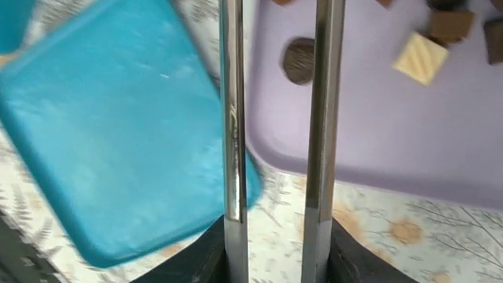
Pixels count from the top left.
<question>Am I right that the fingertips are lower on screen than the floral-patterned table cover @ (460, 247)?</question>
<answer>No.</answer>
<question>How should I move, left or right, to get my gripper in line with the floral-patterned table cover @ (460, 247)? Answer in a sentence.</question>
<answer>Compared with the jaws, the floral-patterned table cover is off to the right.</answer>
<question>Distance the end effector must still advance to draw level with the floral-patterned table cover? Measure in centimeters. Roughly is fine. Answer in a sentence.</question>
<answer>Looking down the gripper's axis, the fingertips are behind the floral-patterned table cover by 6 cm.</answer>
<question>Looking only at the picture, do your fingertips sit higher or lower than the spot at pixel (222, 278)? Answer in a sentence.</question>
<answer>The fingertips are higher in the picture.</answer>
